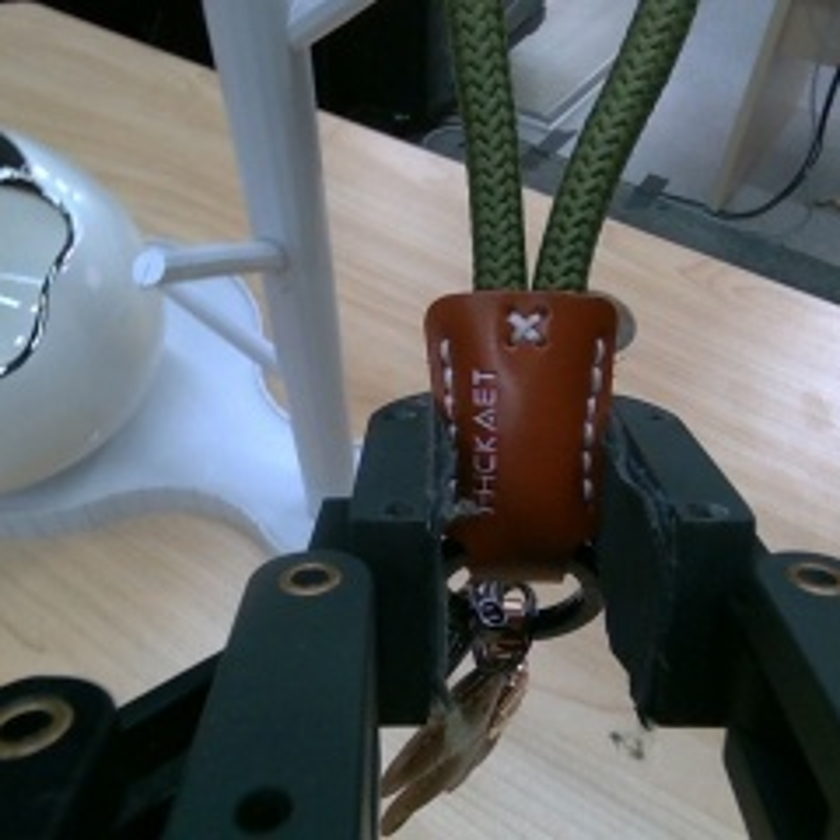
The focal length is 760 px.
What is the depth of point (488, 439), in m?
0.090
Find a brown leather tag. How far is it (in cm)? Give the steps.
Pixel: (516, 341)
Edges: (519, 292), (519, 579)
Size in the image = 579 − 292 = 287 px
Real size ≈ 3.4 cm
Distance = focal length × real size / size in the image = 760 × 3.4 / 287 = 9.0 cm
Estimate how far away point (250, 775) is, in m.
0.049
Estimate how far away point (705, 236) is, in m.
1.539
